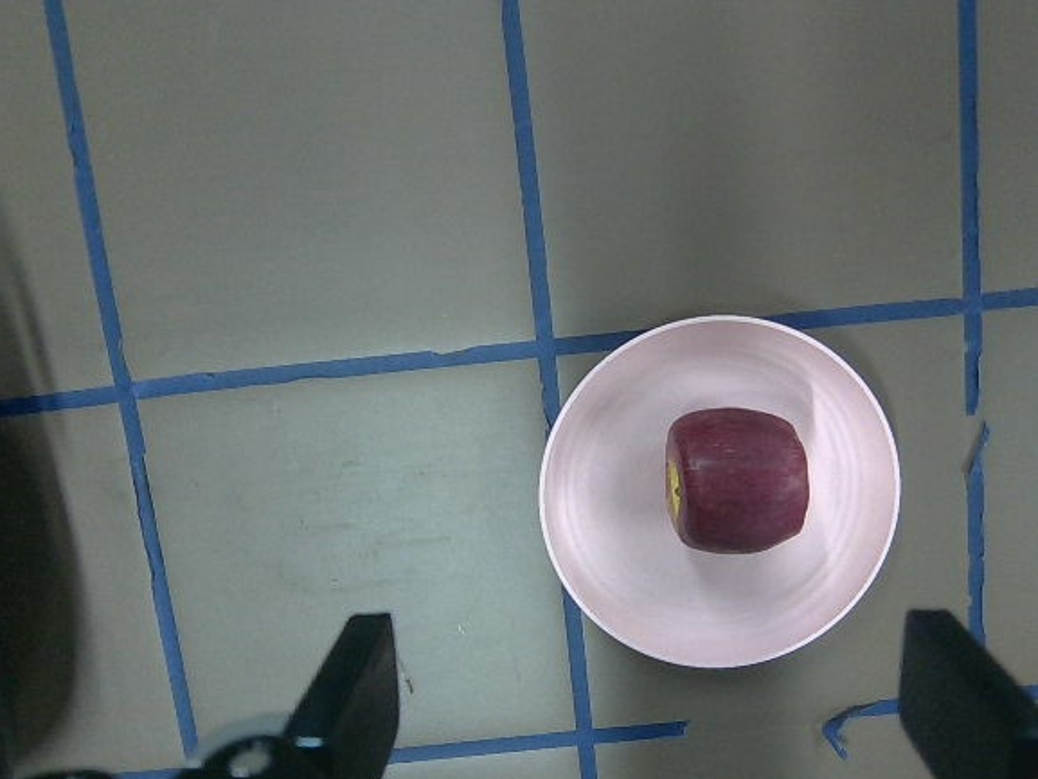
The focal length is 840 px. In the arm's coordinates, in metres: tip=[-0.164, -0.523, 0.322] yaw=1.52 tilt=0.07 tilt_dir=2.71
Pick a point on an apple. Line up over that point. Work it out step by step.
Apple: pixel (738, 459)
Spot straight below the gripper: (605, 418)
Error right in the image ≈ 0.062 m
Error up in the image ≈ -0.012 m
Image right, in the arm's axes = (cos(yaw), sin(yaw)) = (cos(1.52), sin(1.52)) = (0.051, 0.999)
Image up, in the arm's axes = (-sin(yaw), cos(yaw)) = (-0.999, 0.051)
Move = error right × image right + error up × image up = 0.062 × (0.051, 0.999) + (-0.012) × (-0.999, 0.051) = (0.015, 0.061) m
Goal = tip + move = (-0.164, -0.523) + (0.015, 0.061) = (-0.149, -0.462) m
Distance to move = √(0.015² + 0.061²) = 0.063 m
Lined up before the move (within 0.02 m)? 0.063 ≥ 0.02, so no
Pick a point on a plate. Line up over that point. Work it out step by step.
Plate: pixel (689, 607)
Spot straight below the gripper: (605, 418)
Error right in the image ≈ 0.047 m
Error up in the image ≈ -0.113 m
Image right, in the arm's axes = (cos(yaw), sin(yaw)) = (cos(1.52), sin(1.52)) = (0.051, 0.999)
Image up, in the arm's axes = (-sin(yaw), cos(yaw)) = (-0.999, 0.051)
Move = error right × image right + error up × image up = 0.047 × (0.051, 0.999) + (-0.113) × (-0.999, 0.051) = (0.115, 0.041) m
Goal = tip + move = (-0.164, -0.523) + (0.115, 0.041) = (-0.049, -0.482) m
Distance to move = √(0.115² + 0.041²) = 0.122 m
Lined up before the move (within 0.02 m)? 0.122 ≥ 0.02, so no
